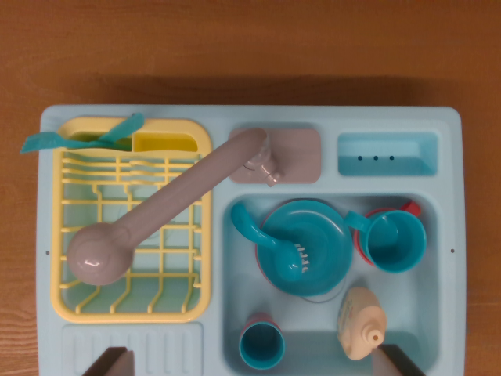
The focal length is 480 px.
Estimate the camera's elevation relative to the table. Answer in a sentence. The camera is at 0.543 metres.
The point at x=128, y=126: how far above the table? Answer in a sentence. Its height is 0.124 metres.
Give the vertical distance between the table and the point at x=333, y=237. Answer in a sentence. It's 0.052 metres up.
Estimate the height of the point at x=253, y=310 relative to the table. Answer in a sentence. It's 0.043 metres up.
